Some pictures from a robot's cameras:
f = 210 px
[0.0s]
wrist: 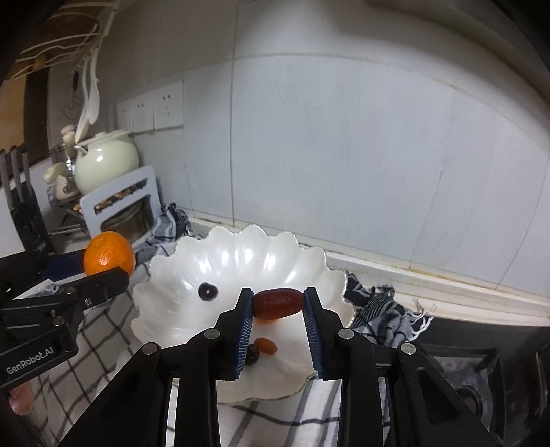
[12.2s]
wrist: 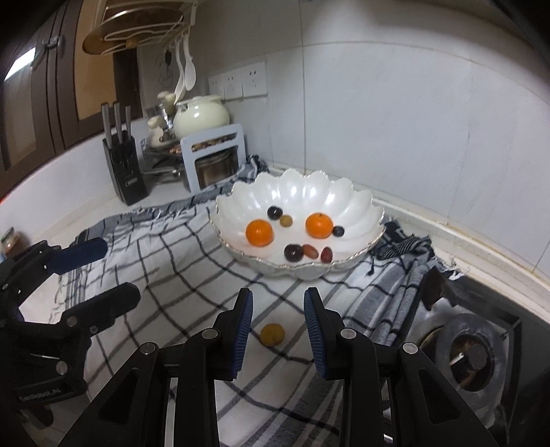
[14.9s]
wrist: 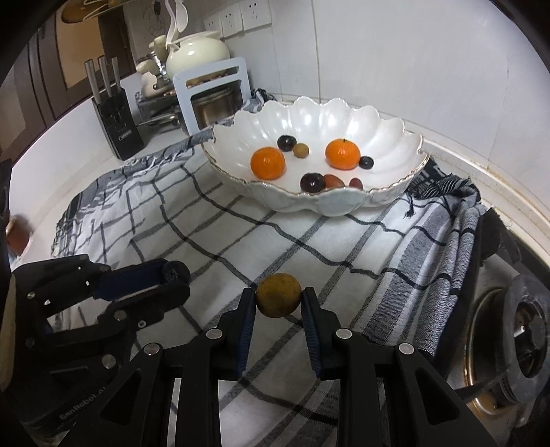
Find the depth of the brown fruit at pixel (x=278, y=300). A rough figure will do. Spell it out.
eleven centimetres

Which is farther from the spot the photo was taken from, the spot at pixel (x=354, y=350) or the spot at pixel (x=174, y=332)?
the spot at pixel (x=174, y=332)

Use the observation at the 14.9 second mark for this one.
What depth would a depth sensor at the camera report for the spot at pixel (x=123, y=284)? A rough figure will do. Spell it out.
eleven centimetres

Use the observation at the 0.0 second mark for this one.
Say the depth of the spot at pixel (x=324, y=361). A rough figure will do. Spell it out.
six centimetres

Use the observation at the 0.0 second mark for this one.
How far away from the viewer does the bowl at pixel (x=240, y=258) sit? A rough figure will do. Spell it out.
thirty-five centimetres

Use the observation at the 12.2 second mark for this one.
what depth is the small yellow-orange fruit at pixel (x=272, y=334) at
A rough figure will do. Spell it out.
twenty-one centimetres

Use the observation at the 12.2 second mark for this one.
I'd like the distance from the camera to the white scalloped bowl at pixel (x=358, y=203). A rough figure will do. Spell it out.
thirty-eight centimetres

